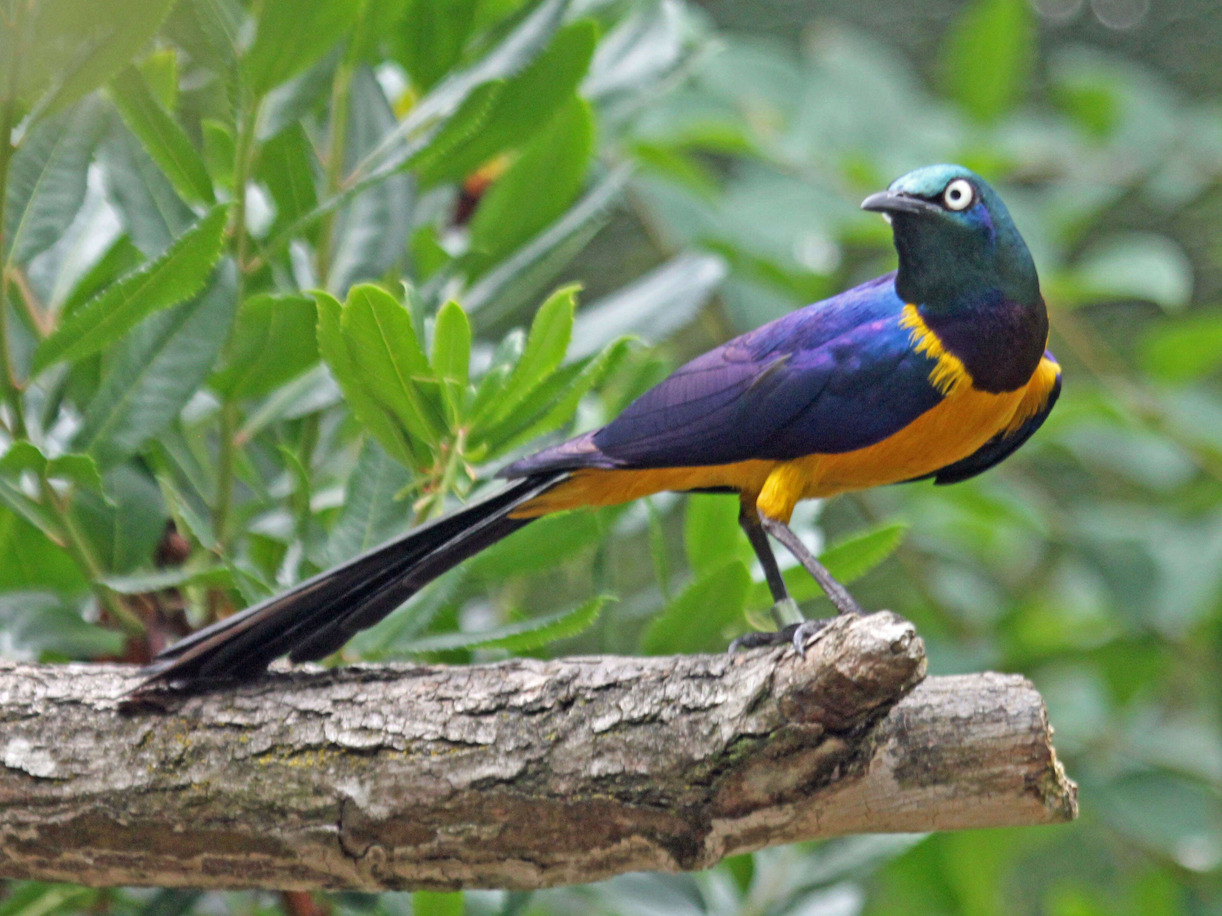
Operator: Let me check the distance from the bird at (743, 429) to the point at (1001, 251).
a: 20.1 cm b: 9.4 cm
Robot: b
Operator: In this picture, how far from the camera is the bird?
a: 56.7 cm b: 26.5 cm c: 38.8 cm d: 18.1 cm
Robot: a
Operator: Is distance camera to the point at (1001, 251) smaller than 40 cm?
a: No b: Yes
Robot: a
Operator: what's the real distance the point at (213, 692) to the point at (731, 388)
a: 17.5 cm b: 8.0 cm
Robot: a
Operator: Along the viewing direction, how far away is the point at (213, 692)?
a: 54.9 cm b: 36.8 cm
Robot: a
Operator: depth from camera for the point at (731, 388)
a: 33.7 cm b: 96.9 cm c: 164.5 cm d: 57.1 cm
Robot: d
